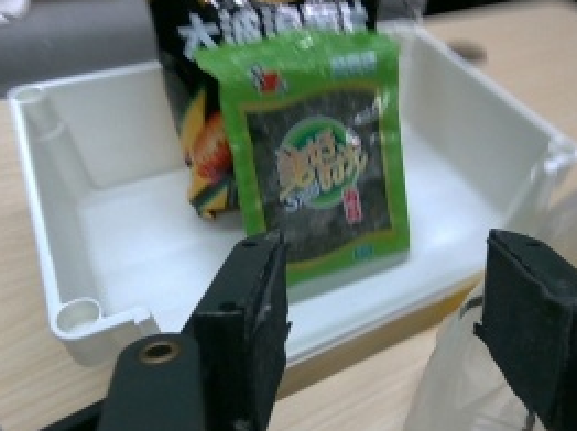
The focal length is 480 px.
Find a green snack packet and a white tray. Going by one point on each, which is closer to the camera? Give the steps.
Green snack packet: at (307, 82), depth ≈ 25.5 cm
White tray: at (133, 253), depth ≈ 30.2 cm
Comparison: 25.5 < 30.2
Closer: green snack packet
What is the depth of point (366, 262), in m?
0.315
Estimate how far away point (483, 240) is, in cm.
34.0
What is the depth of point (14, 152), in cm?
36.0
